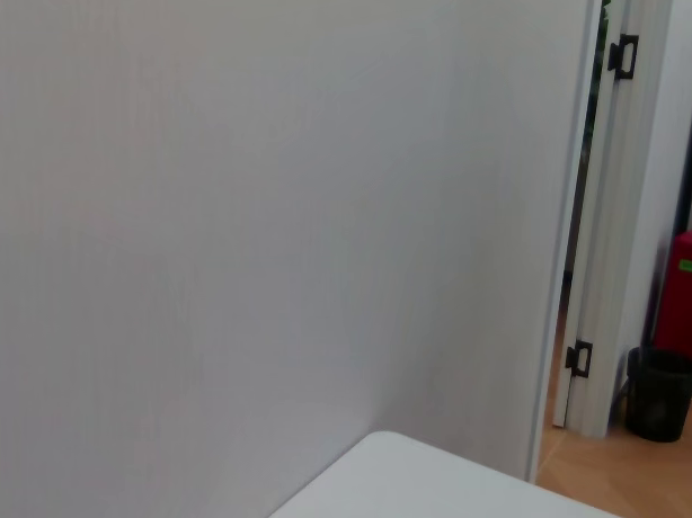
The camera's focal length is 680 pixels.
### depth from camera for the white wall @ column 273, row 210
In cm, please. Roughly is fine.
57 cm from the camera.

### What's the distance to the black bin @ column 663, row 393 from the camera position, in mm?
Maybe 2259 mm.

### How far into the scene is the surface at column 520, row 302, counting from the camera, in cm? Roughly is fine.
Its depth is about 124 cm.

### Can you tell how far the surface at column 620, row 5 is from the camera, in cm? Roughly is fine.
204 cm from the camera.

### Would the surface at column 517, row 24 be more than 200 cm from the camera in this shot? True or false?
False

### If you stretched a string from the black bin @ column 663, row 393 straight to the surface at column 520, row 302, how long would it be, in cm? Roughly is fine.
approx 129 cm

